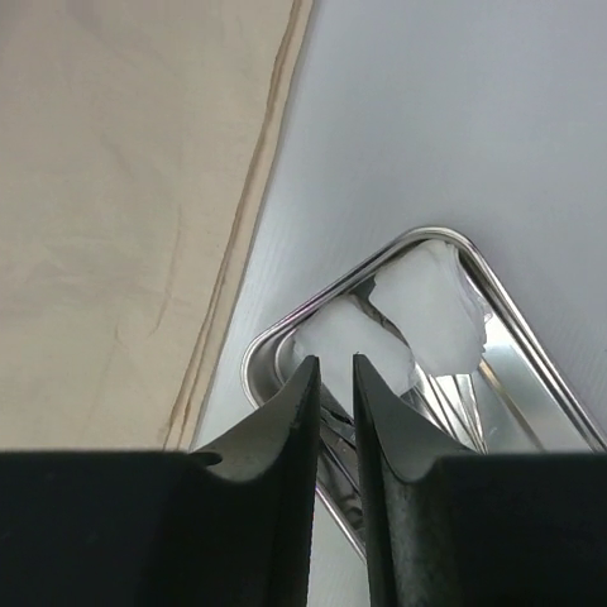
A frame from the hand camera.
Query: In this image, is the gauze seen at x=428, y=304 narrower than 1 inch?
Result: no
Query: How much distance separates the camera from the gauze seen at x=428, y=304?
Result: about 11.0 inches
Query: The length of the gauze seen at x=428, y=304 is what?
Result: about 3.0 inches
